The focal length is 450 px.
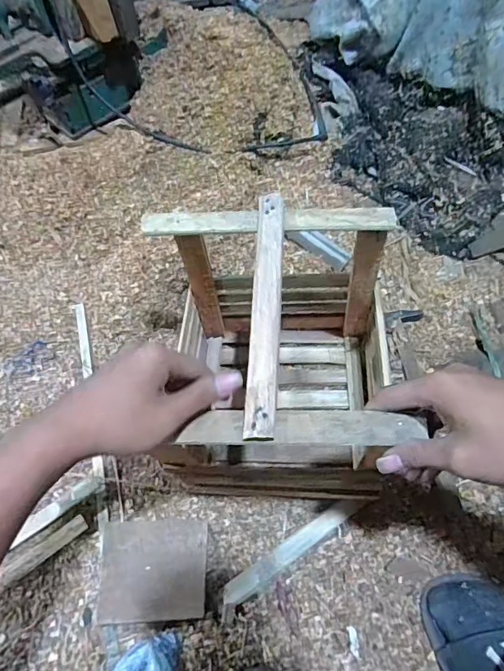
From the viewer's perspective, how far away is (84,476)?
590mm

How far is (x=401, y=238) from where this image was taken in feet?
2.465

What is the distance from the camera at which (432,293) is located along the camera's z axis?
71.3 cm

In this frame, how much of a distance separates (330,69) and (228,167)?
261mm

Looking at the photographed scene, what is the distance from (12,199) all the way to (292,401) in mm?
584

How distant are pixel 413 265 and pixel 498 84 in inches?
10.85

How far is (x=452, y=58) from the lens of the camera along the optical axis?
2.215ft

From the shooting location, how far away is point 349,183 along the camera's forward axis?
0.766 metres

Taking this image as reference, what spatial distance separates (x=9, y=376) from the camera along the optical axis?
0.663 m

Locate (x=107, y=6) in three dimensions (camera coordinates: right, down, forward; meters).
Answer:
(-0.210, -0.479, 0.660)

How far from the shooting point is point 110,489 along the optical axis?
584 mm

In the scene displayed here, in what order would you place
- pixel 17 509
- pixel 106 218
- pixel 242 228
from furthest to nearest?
pixel 106 218 → pixel 242 228 → pixel 17 509

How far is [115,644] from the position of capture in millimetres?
499

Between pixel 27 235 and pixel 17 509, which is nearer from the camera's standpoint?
pixel 17 509

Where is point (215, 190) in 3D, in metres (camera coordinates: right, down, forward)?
(-0.059, -0.231, 0.721)

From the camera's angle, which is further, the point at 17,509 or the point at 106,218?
the point at 106,218

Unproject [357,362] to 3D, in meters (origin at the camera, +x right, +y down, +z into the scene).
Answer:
(0.151, 0.039, 0.647)

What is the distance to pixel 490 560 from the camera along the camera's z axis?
1.791 feet

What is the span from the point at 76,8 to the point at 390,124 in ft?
1.690

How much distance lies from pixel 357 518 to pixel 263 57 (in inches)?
28.54

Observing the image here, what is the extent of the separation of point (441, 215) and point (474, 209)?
0.051 metres

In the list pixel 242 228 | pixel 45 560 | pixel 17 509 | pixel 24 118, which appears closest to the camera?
pixel 17 509

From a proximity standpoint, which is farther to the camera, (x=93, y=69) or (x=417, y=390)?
(x=93, y=69)
